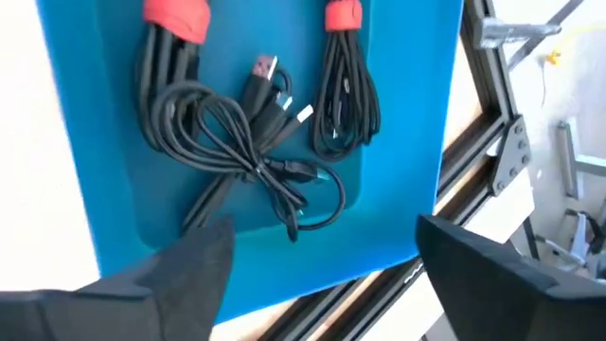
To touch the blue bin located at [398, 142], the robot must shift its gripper 5.5 cm to the right, 0.1 cm up and 10.8 cm forward.
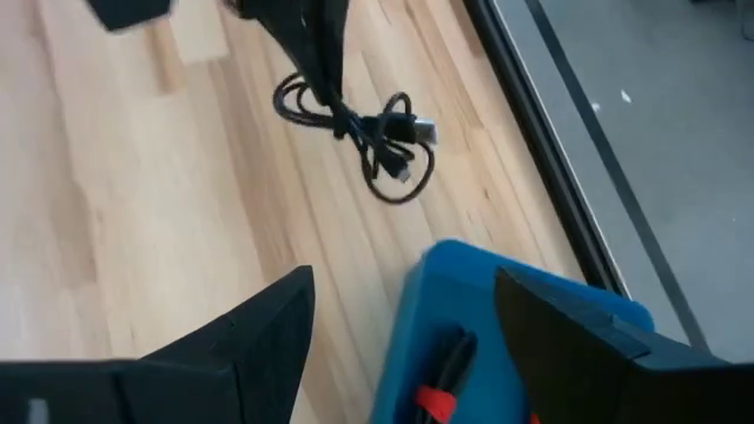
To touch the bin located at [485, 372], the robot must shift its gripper 8.0 cm to the right, 17.6 cm down and 15.1 cm forward.
